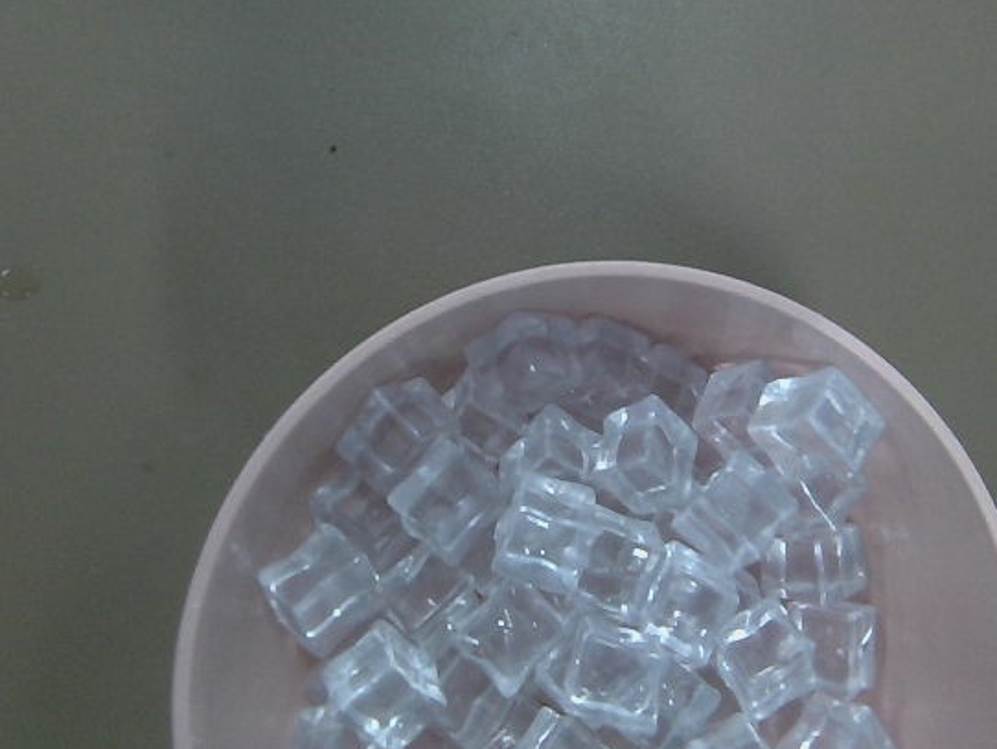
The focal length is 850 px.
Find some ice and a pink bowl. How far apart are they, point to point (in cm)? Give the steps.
Ice: at (319, 587), depth ~ 22.5 cm
Pink bowl: at (953, 698), depth ~ 22.4 cm
Offset across the image ~ 17.0 cm
Depth offset = 22.5 - 22.4 = 0.1 cm
Total distance = sqrt(offset across the image**2 + depth offset**2) = sqrt(17.0**2 + 0.1**2) = 17.0 cm
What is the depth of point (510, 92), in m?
0.295
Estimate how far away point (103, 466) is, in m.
0.284
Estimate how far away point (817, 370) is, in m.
0.219
